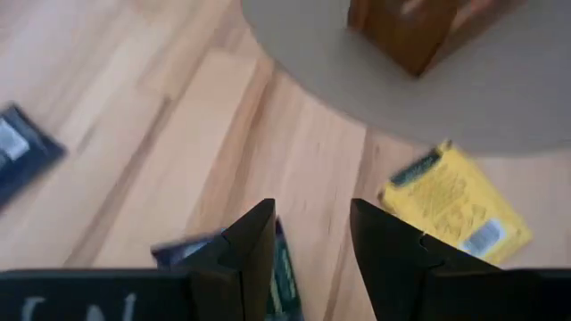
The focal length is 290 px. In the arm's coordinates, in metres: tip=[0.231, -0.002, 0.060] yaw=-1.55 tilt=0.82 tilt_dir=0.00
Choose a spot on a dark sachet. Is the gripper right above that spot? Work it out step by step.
Dark sachet: pixel (284, 271)
Where the gripper would land: (301, 247)
Error right in the image ≈ -0.010 m
Error up in the image ≈ -0.014 m
Image right, in the arm's axes = (cos(yaw), sin(yaw)) = (cos(-1.55), sin(-1.55)) = (0.021, -1.000)
Image up, in the arm's axes = (-sin(yaw), cos(yaw)) = (1.000, 0.021)
Move = error right · image right + error up · image up = -0.010 · (0.021, -1.000) + (-0.014) · (1.000, 0.021) = (-0.014, 0.010) m
Target = tip + move = (0.231, -0.002) + (-0.014, 0.010) = (0.217, 0.008) m
Length of the move = √((-0.014)² + 0.010²) = 0.017 m
Lined up (within 0.02 m)? 0.017 < 0.02, so yes
